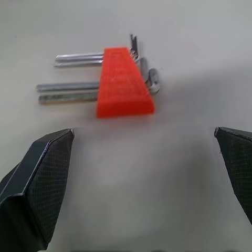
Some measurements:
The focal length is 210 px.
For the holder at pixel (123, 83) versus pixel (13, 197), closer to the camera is pixel (13, 197).
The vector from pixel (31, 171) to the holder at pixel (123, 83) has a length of 6 cm.
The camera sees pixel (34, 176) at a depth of 6 cm.
